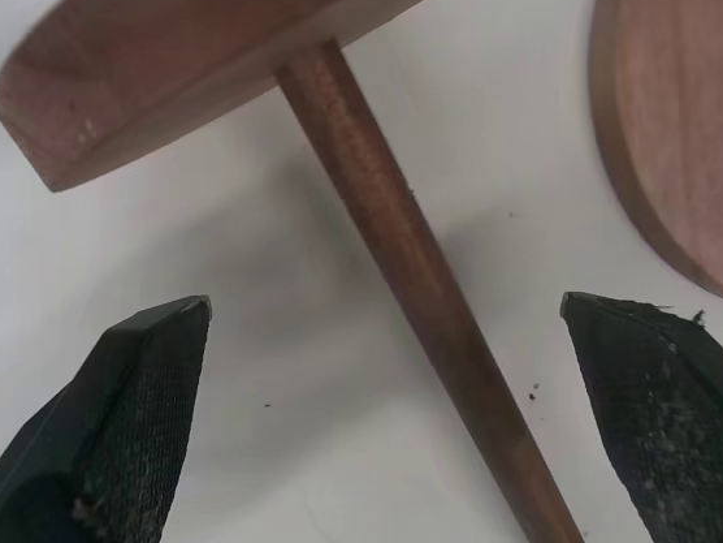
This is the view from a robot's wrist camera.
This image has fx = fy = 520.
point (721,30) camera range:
140 mm
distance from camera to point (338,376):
142 mm
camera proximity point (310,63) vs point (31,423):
Point (31,423)
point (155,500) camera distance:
74 mm
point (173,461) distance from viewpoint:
82 mm
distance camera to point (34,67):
71 mm
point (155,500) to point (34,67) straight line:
65 mm
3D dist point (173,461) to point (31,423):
26 mm
